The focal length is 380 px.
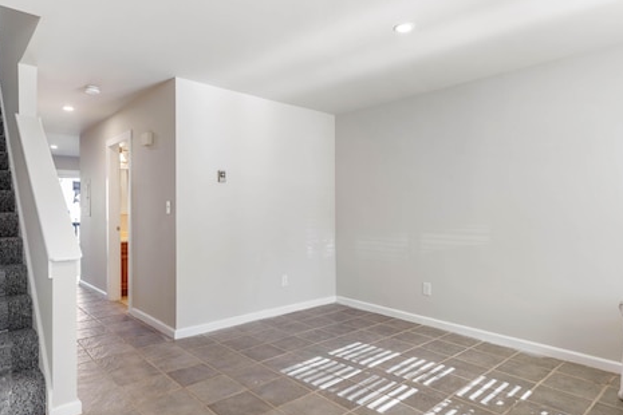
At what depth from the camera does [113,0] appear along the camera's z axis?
2.30 meters

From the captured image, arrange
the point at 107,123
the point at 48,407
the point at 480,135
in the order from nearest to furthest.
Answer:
the point at 48,407 → the point at 480,135 → the point at 107,123

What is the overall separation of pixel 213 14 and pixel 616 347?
378cm

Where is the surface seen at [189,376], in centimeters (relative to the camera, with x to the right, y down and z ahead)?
(-91, 126, 278)

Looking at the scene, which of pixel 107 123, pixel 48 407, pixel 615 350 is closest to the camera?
pixel 48 407

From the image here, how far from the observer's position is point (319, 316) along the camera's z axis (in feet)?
14.5

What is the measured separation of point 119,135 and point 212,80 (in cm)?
177

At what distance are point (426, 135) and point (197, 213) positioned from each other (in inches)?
99.1

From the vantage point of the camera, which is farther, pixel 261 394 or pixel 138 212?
pixel 138 212

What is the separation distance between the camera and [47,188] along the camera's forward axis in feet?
8.12

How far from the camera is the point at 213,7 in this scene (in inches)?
94.4

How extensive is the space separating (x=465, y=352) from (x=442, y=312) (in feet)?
2.15

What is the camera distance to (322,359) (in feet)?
10.4

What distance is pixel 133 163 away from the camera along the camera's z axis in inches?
172

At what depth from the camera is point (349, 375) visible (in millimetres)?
2872

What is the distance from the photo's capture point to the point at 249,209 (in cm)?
422

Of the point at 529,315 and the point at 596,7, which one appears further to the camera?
the point at 529,315

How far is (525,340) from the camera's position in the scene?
344 cm

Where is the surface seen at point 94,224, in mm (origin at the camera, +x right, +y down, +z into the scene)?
(-3323, 259, 5702)

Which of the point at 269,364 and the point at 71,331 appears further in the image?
the point at 269,364

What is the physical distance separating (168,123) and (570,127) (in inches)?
140

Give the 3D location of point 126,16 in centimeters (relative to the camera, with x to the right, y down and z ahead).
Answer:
(-121, -125, 248)

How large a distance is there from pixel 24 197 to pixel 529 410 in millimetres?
3867
